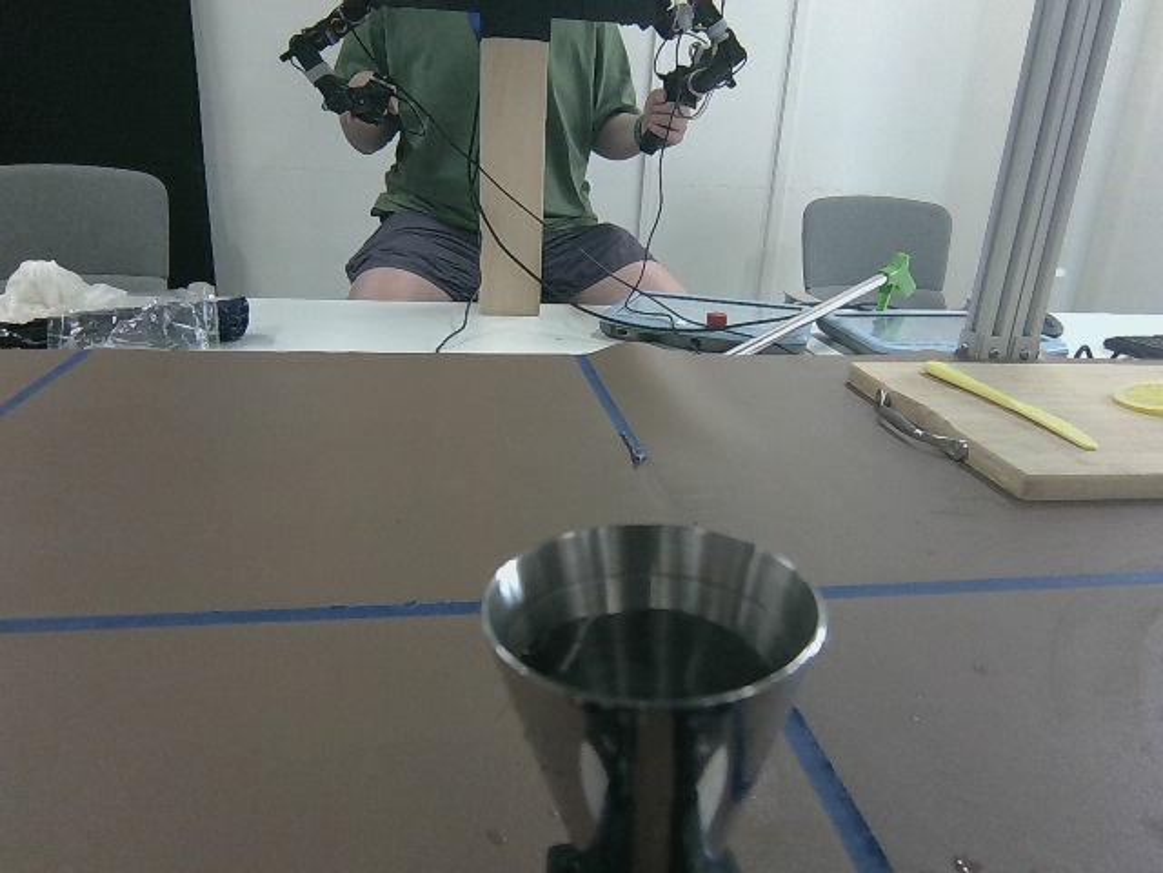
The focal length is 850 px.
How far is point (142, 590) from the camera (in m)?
0.361
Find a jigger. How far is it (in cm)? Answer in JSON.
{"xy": [656, 646], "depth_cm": 17.7}
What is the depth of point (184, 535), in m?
0.407
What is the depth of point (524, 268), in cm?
125.6
